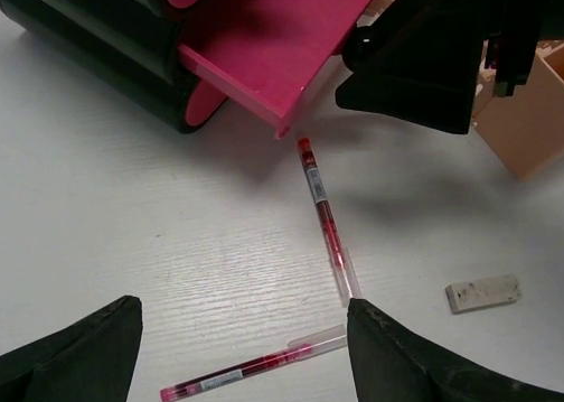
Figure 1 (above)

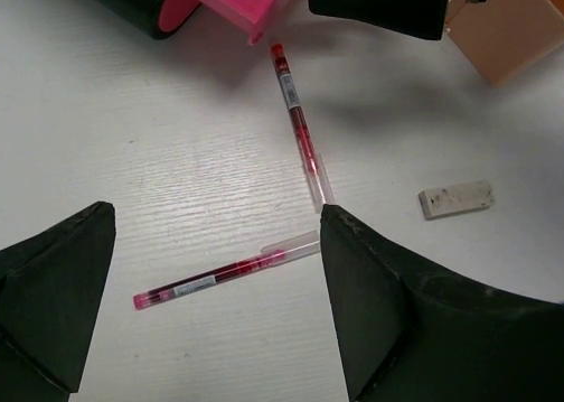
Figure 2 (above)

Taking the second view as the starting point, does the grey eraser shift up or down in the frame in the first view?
Down.
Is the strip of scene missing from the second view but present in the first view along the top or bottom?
Top.
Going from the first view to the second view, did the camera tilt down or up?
Down.
